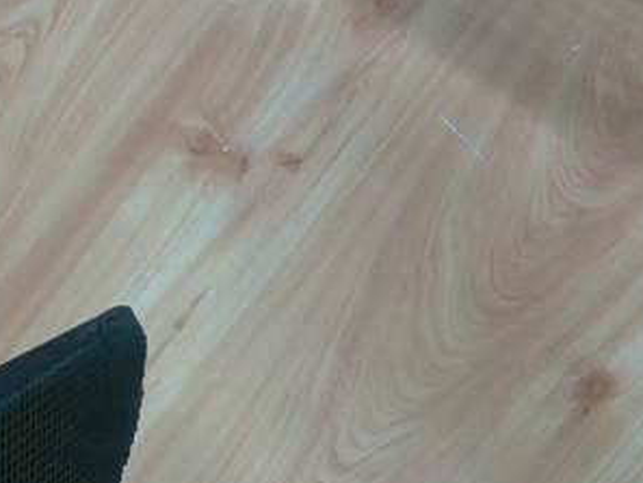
As seen in the photo, which lies farther from the camera: the point at <637, 72> or the point at <57, 447>?
[A] the point at <637, 72>
[B] the point at <57, 447>
A
Checking: how far is the point at <483, 61> from my camera right now?
[A] 0.35 m
[B] 0.60 m
[C] 1.80 m
[D] 1.04 m
A
In this photo, does the point at <258, 345> lie less than 0.8 m from the point the shot was taken from?
[A] Yes
[B] No
A
For this image, determine the depth of the point at <620, 414>.
[A] 0.48 m
[B] 0.33 m
B
In three-dimensional space, how far apart are the point at <258, 345> and the point at <637, 72>?
[A] 0.06 m
[B] 0.17 m
[C] 0.03 m
[D] 0.10 m
B
Estimate the distance that separates the point at <334, 406> and the point at <518, 382>.
[A] 0.03 m
[B] 0.07 m
[C] 0.15 m
B
What distance separates the point at <518, 382> from the camera?
[A] 0.15 m
[B] 0.50 m
[C] 0.23 m
[D] 0.34 m
D
